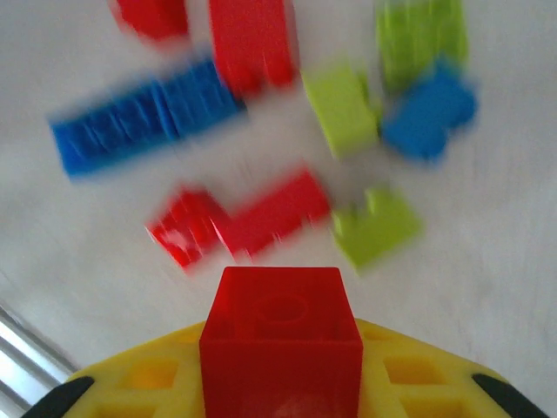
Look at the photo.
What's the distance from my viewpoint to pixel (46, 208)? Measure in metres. 0.211
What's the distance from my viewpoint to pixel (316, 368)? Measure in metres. 0.063
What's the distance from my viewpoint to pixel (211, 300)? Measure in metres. 0.188
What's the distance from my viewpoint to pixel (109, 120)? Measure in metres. 0.170
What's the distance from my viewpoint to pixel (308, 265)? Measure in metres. 0.173
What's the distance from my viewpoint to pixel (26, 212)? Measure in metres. 0.215
